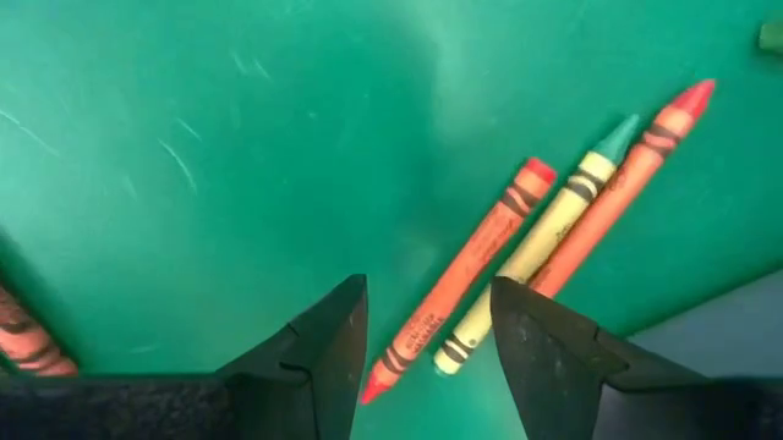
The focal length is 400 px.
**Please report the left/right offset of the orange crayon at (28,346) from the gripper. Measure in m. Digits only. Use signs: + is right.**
-0.111

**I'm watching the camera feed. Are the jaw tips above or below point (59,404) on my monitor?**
above

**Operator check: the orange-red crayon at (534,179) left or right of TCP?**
right

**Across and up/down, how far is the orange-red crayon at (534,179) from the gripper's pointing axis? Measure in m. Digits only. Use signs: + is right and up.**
[0.027, 0.031]

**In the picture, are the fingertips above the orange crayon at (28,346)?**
yes

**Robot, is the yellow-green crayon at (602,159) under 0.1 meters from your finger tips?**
yes

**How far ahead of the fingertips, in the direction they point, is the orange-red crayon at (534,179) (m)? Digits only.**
0.006

